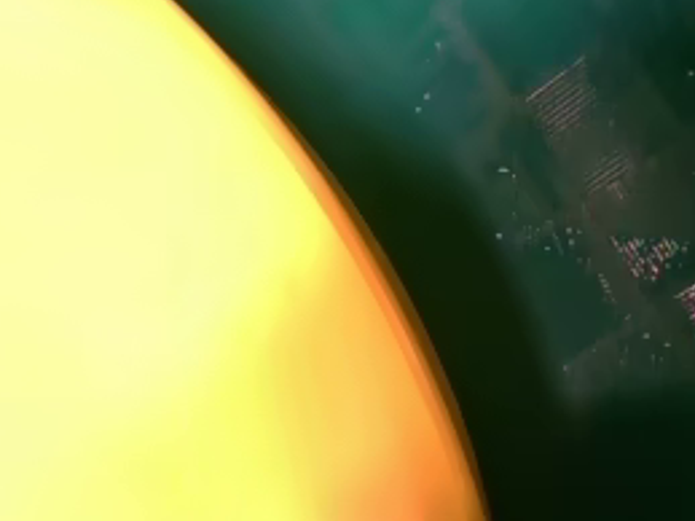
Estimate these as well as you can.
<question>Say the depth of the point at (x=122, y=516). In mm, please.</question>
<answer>about 121mm</answer>
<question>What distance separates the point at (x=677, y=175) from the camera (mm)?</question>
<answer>about 82mm</answer>
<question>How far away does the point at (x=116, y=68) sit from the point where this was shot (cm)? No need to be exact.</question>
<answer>about 11cm</answer>
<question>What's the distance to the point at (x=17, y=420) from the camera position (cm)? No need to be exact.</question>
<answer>about 13cm</answer>
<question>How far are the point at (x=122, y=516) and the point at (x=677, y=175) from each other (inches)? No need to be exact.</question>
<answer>about 3in</answer>
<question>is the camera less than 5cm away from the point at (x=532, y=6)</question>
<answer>no</answer>
